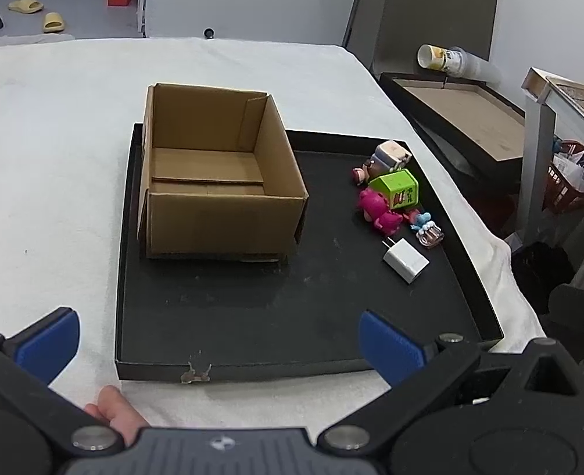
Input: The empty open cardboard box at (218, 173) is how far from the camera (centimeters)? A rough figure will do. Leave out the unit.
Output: 54
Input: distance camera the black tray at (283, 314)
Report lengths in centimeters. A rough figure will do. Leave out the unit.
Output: 44
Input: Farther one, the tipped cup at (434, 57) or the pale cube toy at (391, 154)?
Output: tipped cup
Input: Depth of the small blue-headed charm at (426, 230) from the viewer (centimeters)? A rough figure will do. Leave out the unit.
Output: 56
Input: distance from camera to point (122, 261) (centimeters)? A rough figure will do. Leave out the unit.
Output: 40
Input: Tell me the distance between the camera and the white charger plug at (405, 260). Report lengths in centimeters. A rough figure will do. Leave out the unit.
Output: 51
